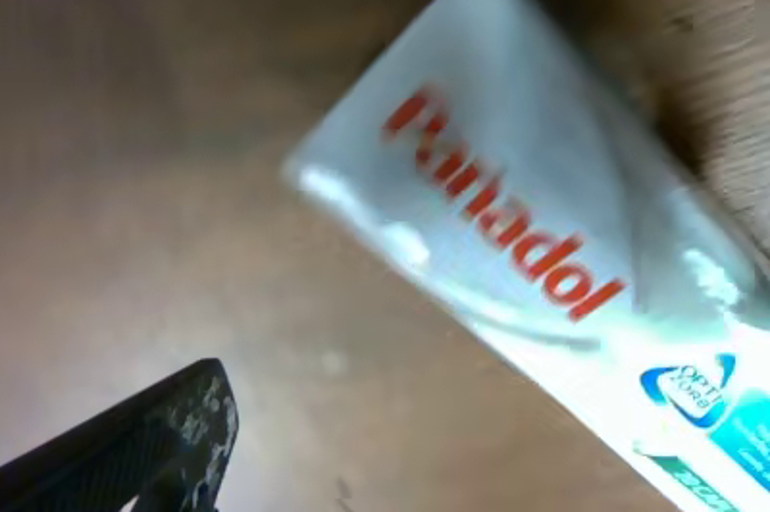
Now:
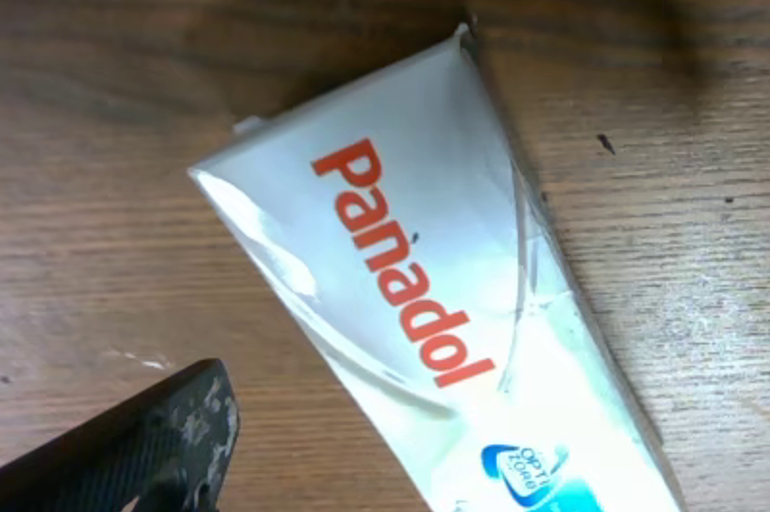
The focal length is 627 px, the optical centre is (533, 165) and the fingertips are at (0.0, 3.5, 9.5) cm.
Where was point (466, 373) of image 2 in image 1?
[597, 300]
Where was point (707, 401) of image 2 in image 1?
out of view
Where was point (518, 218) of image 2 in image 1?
[603, 124]
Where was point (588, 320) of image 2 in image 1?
[718, 216]
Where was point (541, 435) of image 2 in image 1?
[698, 350]
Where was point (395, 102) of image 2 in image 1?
[442, 37]
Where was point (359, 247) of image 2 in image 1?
[452, 197]
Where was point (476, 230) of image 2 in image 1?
[560, 148]
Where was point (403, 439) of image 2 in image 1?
[556, 381]
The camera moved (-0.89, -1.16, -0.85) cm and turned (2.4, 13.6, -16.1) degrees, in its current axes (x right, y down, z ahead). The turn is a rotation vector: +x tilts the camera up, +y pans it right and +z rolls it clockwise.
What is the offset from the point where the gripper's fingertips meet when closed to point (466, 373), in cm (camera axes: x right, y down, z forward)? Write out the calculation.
Match in image 1: (597, 300)
Lens distortion: small
Corrected for the turn = (597, 300) rotated by (-2.4, -13.6, 16.1) degrees = (404, 321)
Shift in x = 404 - 466 = -62 px
Pixels from centre = 404 - 533 = -129 px
Depth = (focal length · move right - pixels from centre · move ahead) / shift = (627 · (-0.89) - (-129) · (-0.85)) / (-62) = (-558.03 - 109.65) / (-62) = -667.68 / (-62) = 10.8 cm
Right of the camera = (x - centre x) · depth / focal length = (466 - 533) · 10.8 / 627 = -1.2 cm
Down from the camera = (y - centre y) · depth / focal length = (373 - 165) · 10.8 / 627 = 3.6 cm
Offset = (right, down, depth) - fingertips = (-1.2, 3.6, 10.8) - (0.0, 3.5, 9.5) = (-1.2, 0.1, 1.3) cm
Between the fingers? maybe
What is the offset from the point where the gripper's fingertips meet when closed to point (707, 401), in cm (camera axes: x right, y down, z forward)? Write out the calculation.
Match in image 1: out of view, so can't triangulate
Depth ≈ 15.6 cm
Right of the camera = (x - centre x) · depth / focal length = (707 - 533) · 15.6 / 627 = 4.3 cm
Down from the camera = (y - centre y) · depth / focal length = (401 - 165) · 15.6 / 627 = 5.9 cm
Offset = (right, down, depth) - fingertips = (4.3, 5.9, 15.6) - (0.0, 3.5, 9.5) = (4.3, 2.4, 6.1) cm
Between the fingers? no
